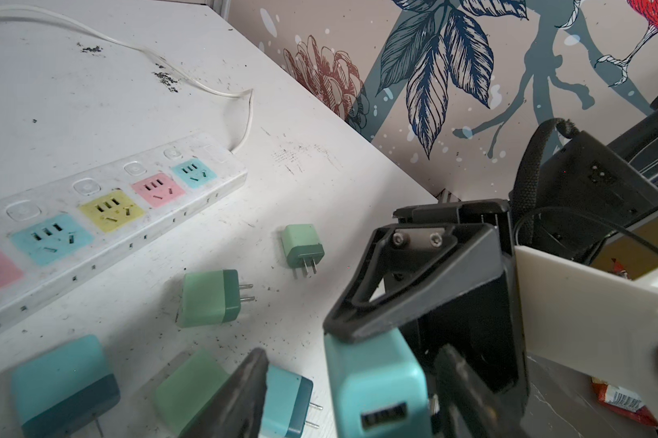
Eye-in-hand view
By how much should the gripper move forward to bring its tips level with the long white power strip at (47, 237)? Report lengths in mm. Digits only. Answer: 113
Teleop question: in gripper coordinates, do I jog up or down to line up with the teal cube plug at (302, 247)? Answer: down
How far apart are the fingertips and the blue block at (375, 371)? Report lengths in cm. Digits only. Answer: 2.6
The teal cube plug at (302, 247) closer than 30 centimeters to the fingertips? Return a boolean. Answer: true
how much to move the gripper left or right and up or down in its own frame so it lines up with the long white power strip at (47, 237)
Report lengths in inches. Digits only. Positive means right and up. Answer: [-8.9, -1.0]
